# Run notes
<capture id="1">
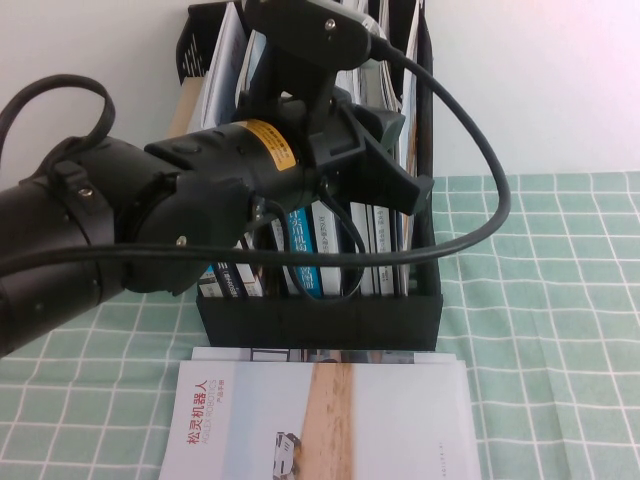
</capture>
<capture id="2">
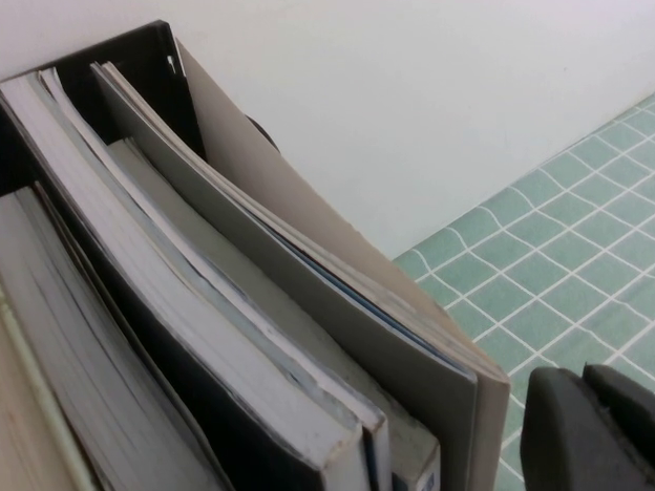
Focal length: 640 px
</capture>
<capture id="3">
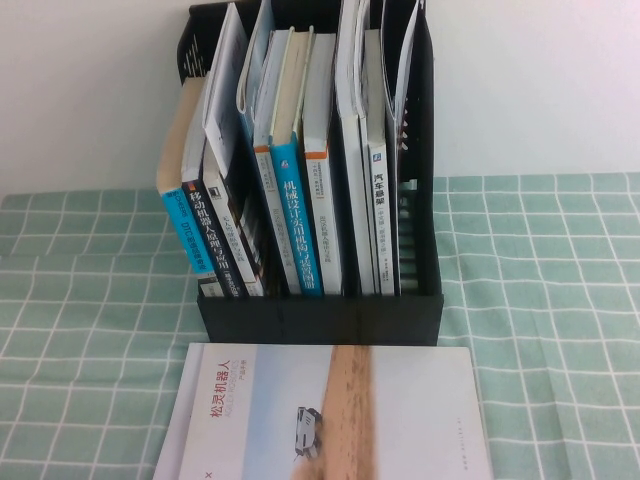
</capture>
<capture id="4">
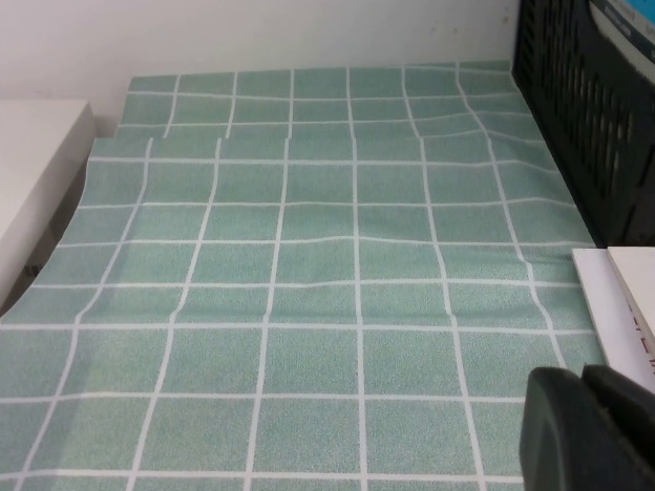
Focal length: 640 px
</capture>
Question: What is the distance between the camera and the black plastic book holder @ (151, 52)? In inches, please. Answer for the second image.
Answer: 11.5 inches

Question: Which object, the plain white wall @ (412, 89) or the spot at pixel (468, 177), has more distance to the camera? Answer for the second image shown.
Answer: the spot at pixel (468, 177)

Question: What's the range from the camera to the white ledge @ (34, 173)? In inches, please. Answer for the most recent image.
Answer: 19.1 inches

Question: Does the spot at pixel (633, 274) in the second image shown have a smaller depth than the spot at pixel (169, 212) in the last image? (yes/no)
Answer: no

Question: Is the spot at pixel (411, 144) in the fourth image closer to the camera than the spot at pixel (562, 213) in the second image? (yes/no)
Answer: yes

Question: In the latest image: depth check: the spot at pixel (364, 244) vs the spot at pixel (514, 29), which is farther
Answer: the spot at pixel (514, 29)

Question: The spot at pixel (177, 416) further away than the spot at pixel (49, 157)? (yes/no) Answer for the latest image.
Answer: no

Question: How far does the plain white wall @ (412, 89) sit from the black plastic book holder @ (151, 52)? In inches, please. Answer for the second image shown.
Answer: 9.3 inches

